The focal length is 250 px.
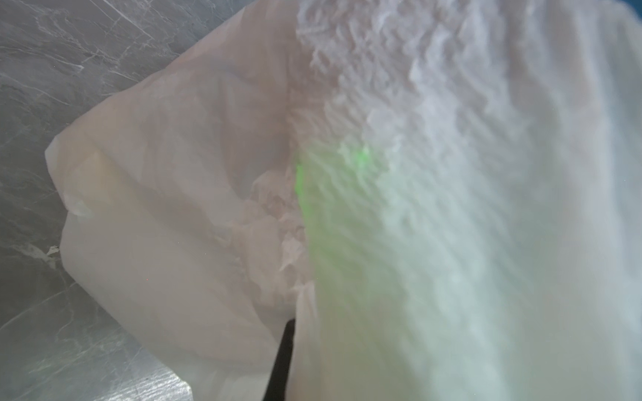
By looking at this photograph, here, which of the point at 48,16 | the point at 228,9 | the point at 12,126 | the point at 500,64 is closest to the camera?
the point at 500,64

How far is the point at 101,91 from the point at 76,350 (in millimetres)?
207

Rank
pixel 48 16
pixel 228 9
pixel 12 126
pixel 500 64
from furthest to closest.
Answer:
pixel 228 9 → pixel 48 16 → pixel 12 126 → pixel 500 64

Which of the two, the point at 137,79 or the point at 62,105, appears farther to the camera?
the point at 137,79

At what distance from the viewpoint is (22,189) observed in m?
0.178

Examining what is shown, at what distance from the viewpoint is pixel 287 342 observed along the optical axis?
0.223 ft

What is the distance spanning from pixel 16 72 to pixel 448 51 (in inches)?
12.68

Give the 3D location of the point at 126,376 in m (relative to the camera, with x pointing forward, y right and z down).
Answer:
(0.193, -0.158, 0.134)

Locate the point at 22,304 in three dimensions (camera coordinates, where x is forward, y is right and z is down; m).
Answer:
(0.170, -0.223, 0.073)

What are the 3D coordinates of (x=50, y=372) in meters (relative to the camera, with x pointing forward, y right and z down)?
(0.173, -0.201, 0.120)

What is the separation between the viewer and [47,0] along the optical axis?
0.666 feet

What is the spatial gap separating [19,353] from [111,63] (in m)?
0.235

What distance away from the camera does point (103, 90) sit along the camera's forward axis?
21.4 cm

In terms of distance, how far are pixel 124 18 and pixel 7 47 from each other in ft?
0.315

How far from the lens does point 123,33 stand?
229 millimetres

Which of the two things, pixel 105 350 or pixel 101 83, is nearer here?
pixel 105 350

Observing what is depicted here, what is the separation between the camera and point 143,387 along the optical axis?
19.8cm

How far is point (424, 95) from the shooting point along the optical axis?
4.8 cm

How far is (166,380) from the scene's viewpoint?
206mm

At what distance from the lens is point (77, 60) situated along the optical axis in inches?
8.18

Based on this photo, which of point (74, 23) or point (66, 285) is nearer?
point (66, 285)

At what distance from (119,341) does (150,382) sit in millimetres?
41

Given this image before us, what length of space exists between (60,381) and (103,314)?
1.86 inches
